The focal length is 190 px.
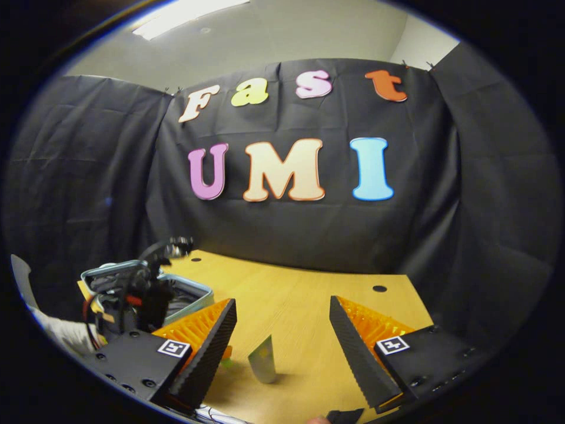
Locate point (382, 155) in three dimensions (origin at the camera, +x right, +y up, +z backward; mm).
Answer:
(427, 279, -693)

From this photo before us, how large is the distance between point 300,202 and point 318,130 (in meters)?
0.381

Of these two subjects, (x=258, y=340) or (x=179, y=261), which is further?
(x=179, y=261)

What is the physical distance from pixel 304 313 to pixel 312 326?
0.213ft

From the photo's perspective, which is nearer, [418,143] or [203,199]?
[418,143]

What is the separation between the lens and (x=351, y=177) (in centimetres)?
73.5

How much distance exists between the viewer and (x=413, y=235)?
66.6cm

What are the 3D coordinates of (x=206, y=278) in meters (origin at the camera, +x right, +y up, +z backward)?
(-0.302, -0.297, -0.663)

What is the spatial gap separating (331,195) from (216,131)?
71.5cm

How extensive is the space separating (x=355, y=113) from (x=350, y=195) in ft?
1.457

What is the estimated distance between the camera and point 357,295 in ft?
1.754

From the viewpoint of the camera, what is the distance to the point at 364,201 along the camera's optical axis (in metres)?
0.721

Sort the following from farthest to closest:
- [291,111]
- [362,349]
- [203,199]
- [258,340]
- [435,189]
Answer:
[203,199] → [291,111] → [435,189] → [258,340] → [362,349]

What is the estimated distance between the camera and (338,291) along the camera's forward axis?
577mm

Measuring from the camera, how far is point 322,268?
0.779m

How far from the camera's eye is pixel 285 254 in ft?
2.690

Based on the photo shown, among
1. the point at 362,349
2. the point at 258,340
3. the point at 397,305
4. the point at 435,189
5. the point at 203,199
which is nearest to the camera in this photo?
the point at 362,349

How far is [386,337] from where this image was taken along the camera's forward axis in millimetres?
75

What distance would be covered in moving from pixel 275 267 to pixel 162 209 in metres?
0.801

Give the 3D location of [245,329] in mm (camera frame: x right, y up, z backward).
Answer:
(-95, -340, -387)

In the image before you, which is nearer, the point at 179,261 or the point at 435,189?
the point at 435,189

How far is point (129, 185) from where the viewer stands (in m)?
0.891

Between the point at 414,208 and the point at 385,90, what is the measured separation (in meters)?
0.695
